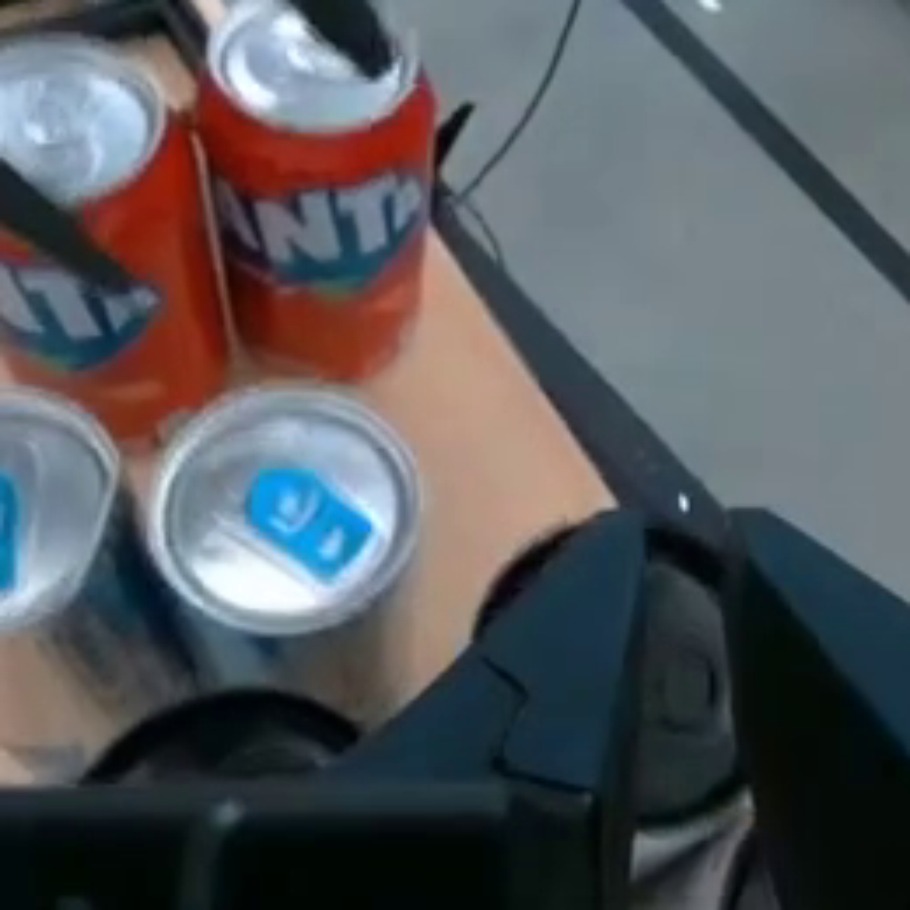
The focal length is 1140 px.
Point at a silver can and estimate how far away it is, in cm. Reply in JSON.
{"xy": [288, 491], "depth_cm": 22.2}
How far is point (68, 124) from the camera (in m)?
0.275
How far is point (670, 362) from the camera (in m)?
1.631
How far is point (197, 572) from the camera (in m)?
0.211
